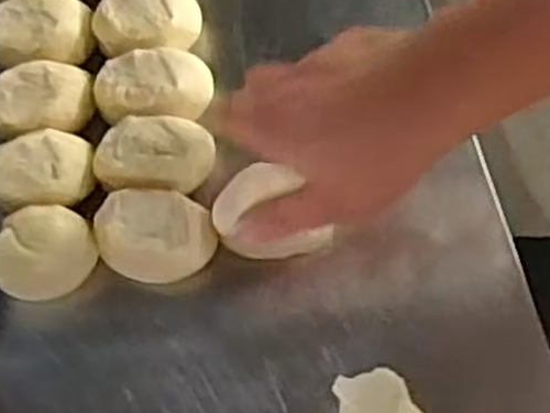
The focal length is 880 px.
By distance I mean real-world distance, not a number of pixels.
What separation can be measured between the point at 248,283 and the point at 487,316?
0.15 m

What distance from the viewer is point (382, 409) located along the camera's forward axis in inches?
17.24

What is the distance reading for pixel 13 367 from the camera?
1.802ft

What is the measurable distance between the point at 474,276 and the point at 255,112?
7.18 inches

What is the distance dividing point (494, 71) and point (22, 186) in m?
0.29

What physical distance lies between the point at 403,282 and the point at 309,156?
14.4 cm

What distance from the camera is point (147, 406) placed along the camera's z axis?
532mm

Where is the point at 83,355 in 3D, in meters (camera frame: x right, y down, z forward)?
(-0.118, 0.091, 0.545)

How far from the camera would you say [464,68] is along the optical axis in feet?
1.28

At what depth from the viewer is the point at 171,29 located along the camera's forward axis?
1.837 feet

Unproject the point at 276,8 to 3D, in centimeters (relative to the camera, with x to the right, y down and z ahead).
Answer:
(0.1, -14.4, 63.4)

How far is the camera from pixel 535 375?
1.694 feet

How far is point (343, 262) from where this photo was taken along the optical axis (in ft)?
1.79

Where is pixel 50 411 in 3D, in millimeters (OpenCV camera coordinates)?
(-136, 124, 538)

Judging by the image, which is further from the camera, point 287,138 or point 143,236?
point 143,236

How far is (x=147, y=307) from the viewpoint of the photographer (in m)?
0.55

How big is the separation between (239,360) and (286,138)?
16.0cm

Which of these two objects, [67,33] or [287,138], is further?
[67,33]

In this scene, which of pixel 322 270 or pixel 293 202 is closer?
pixel 293 202

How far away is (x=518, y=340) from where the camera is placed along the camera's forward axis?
0.53 metres

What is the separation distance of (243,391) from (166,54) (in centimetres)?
21.6

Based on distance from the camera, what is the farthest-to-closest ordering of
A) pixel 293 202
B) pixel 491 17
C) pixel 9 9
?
pixel 9 9 > pixel 293 202 > pixel 491 17

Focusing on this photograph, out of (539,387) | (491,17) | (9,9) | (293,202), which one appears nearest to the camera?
(491,17)
